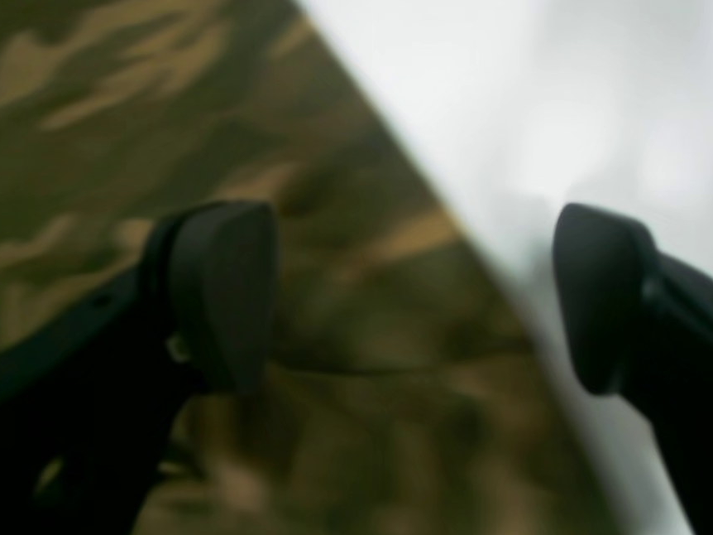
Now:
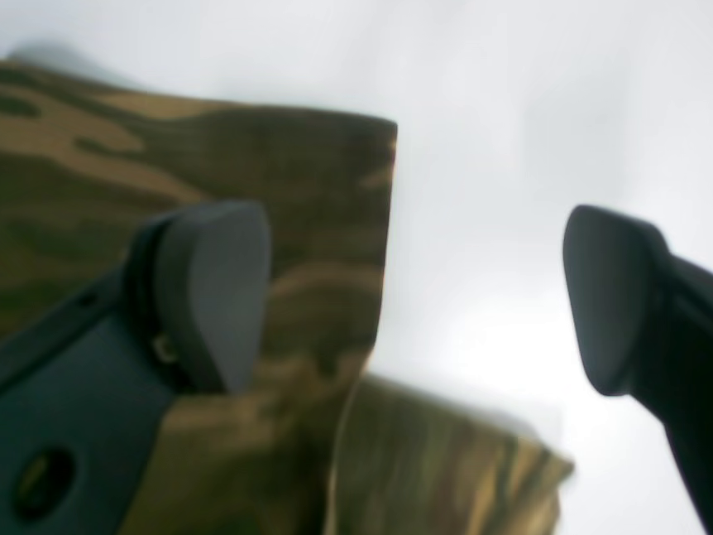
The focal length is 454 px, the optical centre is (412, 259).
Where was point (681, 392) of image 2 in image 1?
on the gripper
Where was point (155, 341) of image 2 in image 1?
on the gripper
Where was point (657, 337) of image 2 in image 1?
on the gripper
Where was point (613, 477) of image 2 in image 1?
out of view
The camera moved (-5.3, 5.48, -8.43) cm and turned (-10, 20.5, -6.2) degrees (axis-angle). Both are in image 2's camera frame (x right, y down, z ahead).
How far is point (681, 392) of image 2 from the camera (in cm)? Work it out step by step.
Same point in image 1: it moves with the camera, so can't triangulate
Estimated depth: about 6.8 cm
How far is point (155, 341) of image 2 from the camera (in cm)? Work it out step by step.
Same point in image 1: it moves with the camera, so can't triangulate
Estimated depth: about 7.1 cm
